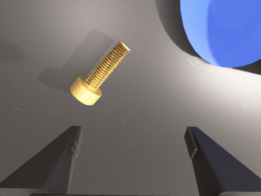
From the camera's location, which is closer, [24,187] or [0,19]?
[24,187]

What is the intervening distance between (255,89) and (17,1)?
33.3cm

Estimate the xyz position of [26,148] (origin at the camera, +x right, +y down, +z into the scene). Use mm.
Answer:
(-137, 67, 206)

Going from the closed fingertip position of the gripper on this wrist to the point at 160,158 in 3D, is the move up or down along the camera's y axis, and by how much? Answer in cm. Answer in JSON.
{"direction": "down", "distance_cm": 8.5}

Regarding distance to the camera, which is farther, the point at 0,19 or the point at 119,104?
the point at 119,104

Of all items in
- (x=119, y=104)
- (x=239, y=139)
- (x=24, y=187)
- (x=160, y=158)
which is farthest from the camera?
(x=239, y=139)

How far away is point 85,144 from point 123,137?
57mm

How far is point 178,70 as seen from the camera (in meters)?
0.204

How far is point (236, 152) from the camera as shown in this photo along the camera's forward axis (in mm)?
344

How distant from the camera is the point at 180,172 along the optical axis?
0.328 m

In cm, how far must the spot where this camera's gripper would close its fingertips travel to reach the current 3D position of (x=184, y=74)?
12.5

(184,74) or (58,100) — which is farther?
(184,74)

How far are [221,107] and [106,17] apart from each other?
0.224 m

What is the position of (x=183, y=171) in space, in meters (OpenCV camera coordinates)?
(0.111, 0.153, 0.329)

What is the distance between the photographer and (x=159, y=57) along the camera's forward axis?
18.9 centimetres

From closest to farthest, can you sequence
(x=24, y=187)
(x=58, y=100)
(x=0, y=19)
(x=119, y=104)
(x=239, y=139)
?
(x=24, y=187), (x=0, y=19), (x=58, y=100), (x=119, y=104), (x=239, y=139)

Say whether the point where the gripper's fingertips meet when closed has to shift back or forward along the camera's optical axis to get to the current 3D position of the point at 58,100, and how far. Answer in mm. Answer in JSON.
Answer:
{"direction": "forward", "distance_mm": 63}

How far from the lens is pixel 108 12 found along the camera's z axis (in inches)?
5.99

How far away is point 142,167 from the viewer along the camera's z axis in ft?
0.946

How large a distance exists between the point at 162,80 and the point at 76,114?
0.388 ft

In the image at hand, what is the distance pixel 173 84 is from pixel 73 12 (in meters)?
0.143

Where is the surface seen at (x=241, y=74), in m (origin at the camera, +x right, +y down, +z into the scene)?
(0.166, -0.035, 0.234)

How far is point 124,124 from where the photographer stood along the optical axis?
0.227 m

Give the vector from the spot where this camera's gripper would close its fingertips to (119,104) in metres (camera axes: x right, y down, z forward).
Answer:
(-0.016, -0.017, 0.086)

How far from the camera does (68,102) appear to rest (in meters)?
0.189

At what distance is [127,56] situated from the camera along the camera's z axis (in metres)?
0.178

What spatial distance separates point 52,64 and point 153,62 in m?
0.112
